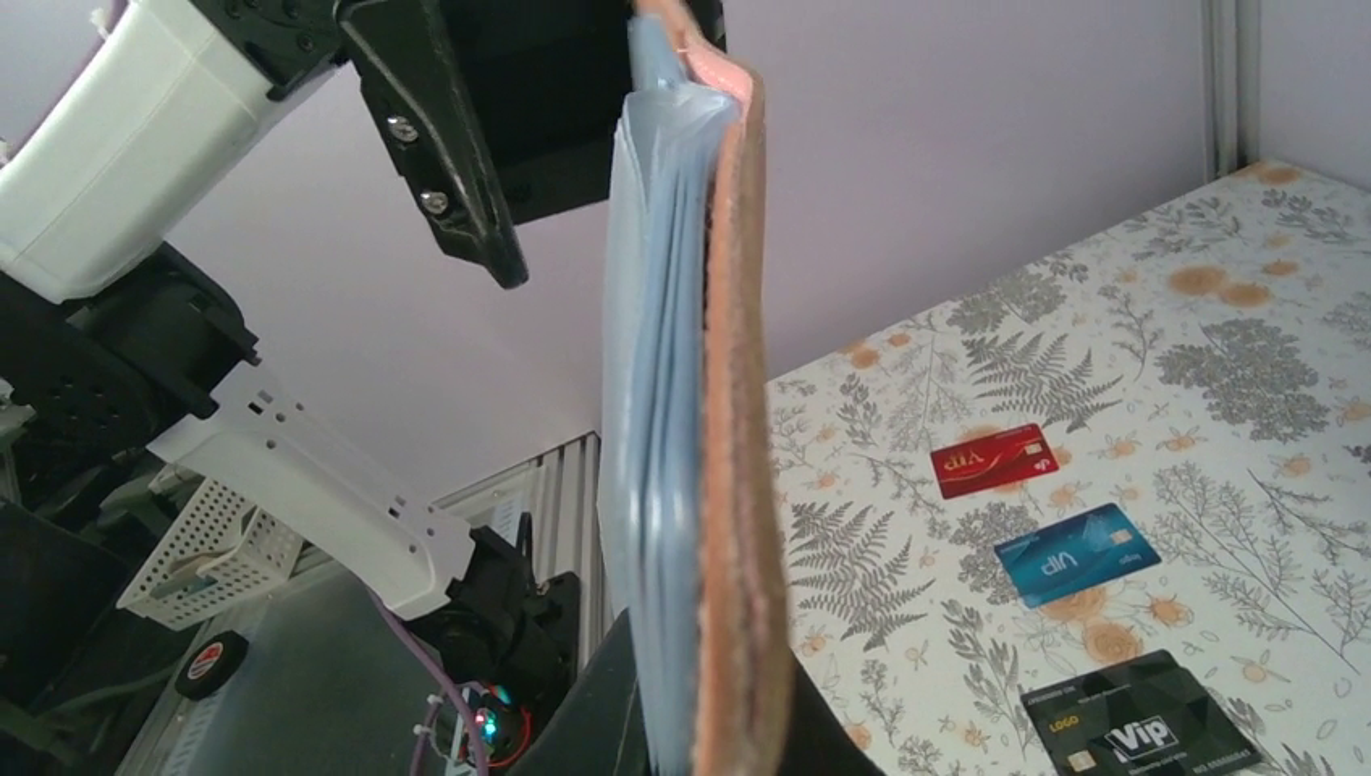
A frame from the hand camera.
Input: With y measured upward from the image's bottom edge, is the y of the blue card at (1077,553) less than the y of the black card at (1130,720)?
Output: no
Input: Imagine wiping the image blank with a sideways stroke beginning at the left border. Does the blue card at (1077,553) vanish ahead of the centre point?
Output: no
